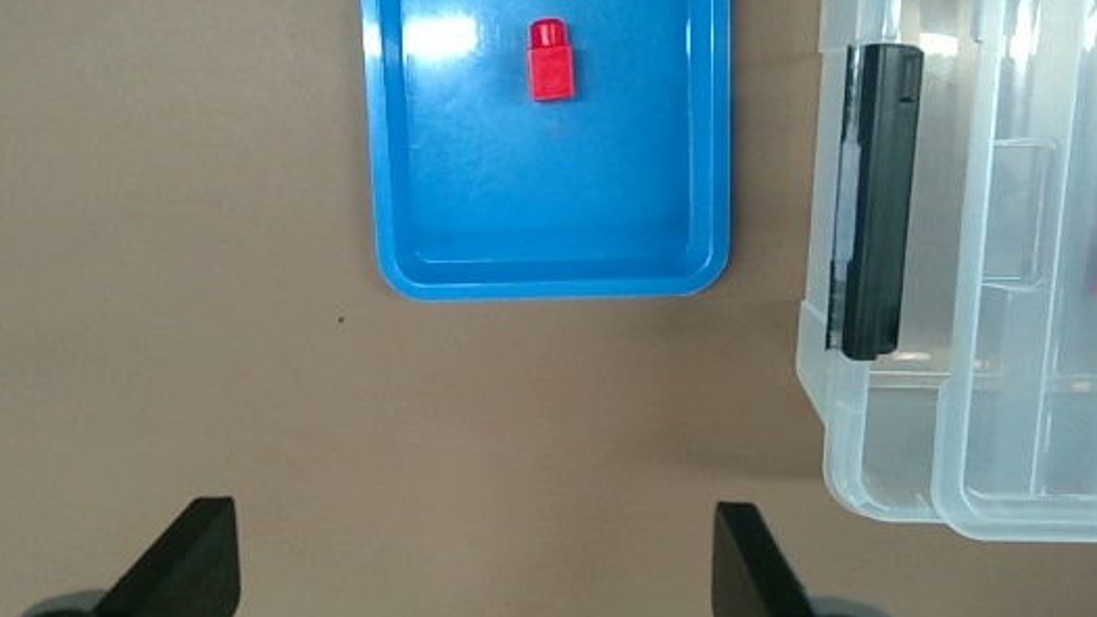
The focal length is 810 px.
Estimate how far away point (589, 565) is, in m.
0.686
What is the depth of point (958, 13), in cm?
59.3
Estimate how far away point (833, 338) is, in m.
0.476
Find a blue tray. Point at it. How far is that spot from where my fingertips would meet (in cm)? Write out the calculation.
Where the fingertips would meet: at (475, 549), depth ≈ 16.4 cm
Blue tray: at (512, 194), depth ≈ 63.1 cm
Ahead = object depth - fingertip depth = 63.1 - 16.4 = 46.7 cm
Right of the fingertips ≈ 0.0 cm
Down from the fingertips ≈ -10.1 cm
Straight-line distance = sqrt(ahead^2 + right^2 + down^2) = sqrt(46.7^2 + 0.0^2 + (-10.1)^2) = 47.8 cm
